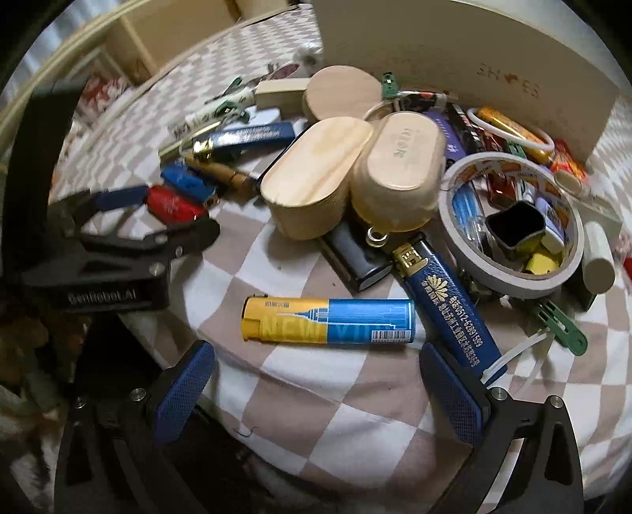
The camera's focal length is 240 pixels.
the red lighter seen at 174,206/point 339,145 farther from lens - the red lighter seen at 174,206
point 420,139 depth from viewpoint - 9.8 cm
tape roll pixel - 510,222
point 134,197 z-depth - 15.2 cm
nearer to lens (the dark blue lighter seen at 450,305 / point 179,334) - the dark blue lighter seen at 450,305
